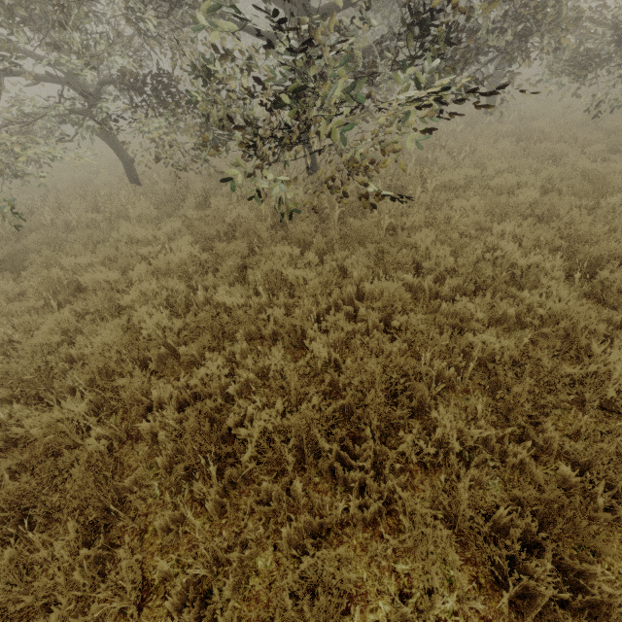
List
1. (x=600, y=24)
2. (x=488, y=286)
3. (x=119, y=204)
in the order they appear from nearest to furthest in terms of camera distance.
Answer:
(x=488, y=286) < (x=119, y=204) < (x=600, y=24)

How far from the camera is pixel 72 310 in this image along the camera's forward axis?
5.48 m

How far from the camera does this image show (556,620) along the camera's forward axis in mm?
2082

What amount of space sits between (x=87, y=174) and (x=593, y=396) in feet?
57.3

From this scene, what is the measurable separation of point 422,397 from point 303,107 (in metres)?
3.95

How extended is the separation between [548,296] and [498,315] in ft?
3.45

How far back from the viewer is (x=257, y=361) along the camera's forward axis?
419 cm

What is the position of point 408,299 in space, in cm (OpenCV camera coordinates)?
(129, -15, 411)

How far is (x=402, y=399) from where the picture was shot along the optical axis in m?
3.34

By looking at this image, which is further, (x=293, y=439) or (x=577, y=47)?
(x=577, y=47)

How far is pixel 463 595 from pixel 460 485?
77 cm

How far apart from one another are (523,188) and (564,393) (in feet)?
18.4

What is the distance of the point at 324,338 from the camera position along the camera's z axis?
156 inches

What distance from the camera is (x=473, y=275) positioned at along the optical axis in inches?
182

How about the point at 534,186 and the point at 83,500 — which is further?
the point at 534,186

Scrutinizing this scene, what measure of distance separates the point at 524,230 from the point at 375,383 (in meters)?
4.47

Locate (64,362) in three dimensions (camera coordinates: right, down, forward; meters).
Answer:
(-3.50, 0.72, 4.42)

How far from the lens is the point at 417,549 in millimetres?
2436

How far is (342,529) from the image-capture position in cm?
268

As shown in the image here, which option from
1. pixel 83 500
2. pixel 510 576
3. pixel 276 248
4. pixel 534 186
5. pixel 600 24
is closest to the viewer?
pixel 510 576

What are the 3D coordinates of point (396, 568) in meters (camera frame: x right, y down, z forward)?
(0.67, 2.02, 2.44)

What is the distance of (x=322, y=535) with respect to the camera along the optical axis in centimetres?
266

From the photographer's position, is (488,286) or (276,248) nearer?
(488,286)
